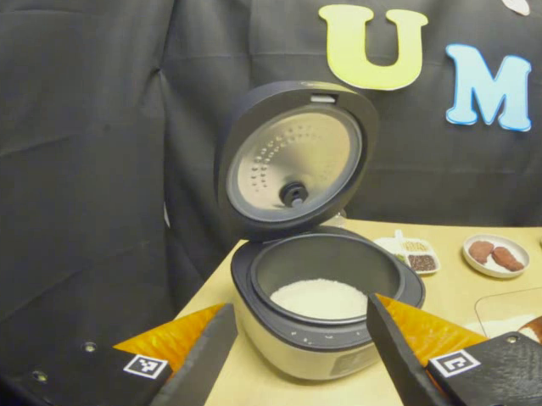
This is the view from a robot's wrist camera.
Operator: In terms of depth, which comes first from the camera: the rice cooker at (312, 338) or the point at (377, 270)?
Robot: I'd say the rice cooker at (312, 338).
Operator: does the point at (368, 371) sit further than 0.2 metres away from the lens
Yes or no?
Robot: Yes.
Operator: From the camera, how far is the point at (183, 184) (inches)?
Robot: Estimated at 37.1 inches.
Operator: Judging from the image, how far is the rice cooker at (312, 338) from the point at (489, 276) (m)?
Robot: About 0.539 metres.
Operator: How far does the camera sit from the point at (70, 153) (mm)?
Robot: That's 543 millimetres.
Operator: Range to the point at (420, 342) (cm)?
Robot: Estimated at 8.7 centimetres.
